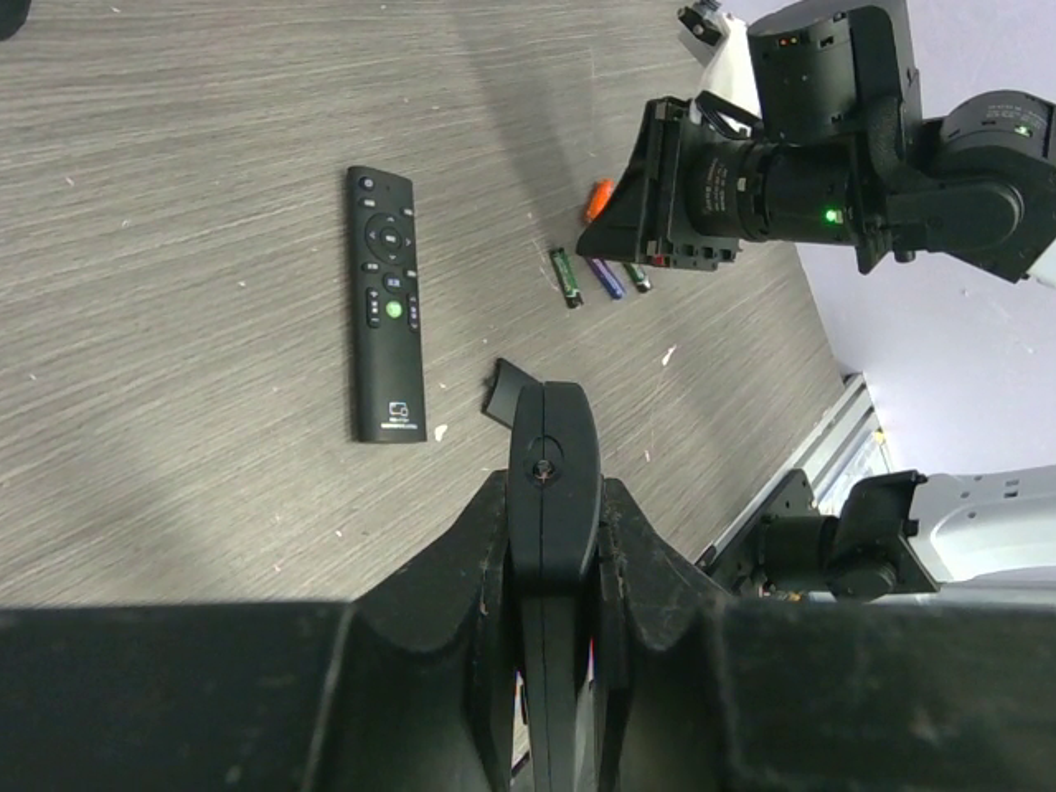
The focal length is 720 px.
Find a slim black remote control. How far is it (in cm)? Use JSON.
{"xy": [391, 419], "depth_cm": 37.3}
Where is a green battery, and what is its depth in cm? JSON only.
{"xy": [556, 254], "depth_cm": 49.7}
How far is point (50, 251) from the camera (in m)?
0.29
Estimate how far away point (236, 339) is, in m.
0.34
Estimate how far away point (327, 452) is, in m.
0.36
